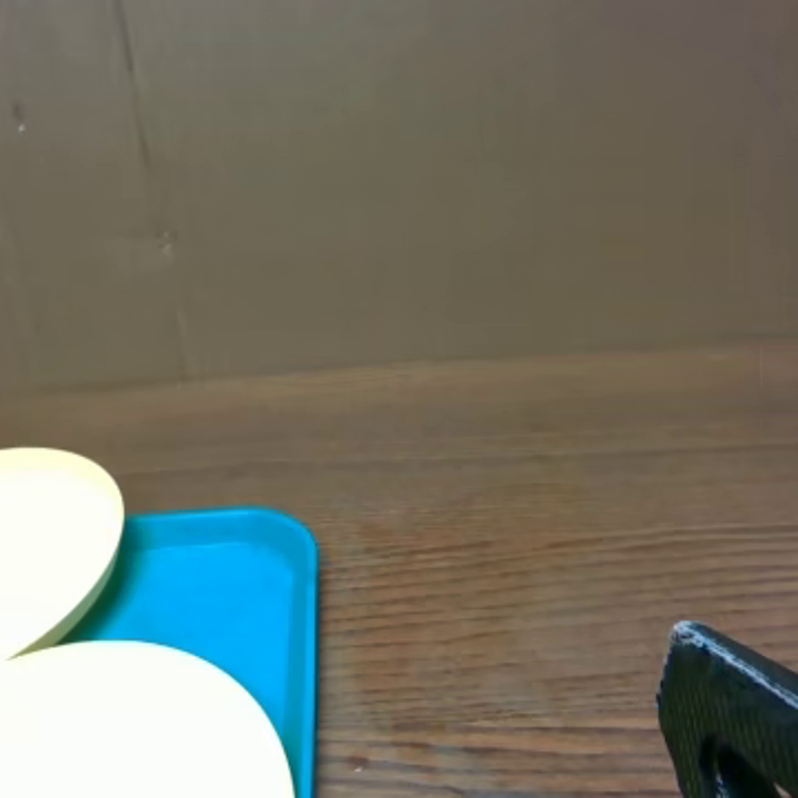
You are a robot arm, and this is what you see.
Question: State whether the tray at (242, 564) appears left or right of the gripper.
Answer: left

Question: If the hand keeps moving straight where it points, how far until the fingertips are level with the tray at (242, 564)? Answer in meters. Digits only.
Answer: 0.251

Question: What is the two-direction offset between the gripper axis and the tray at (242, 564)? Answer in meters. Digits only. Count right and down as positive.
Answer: (-0.040, 0.178)

